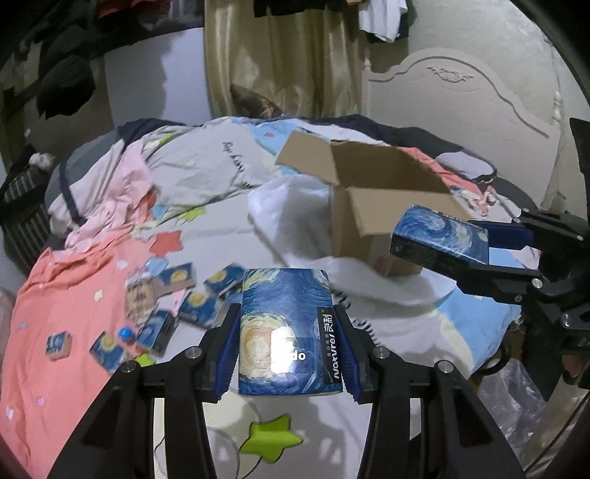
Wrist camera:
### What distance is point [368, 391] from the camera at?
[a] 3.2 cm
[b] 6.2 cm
[b]

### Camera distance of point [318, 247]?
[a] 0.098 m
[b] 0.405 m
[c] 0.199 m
[b]

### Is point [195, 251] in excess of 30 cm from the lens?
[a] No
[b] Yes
[b]

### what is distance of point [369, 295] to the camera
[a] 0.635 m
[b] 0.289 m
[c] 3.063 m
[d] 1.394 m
[b]

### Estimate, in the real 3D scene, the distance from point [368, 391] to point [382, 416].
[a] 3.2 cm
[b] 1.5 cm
[b]

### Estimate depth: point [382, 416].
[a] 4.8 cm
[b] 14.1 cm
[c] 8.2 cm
[a]

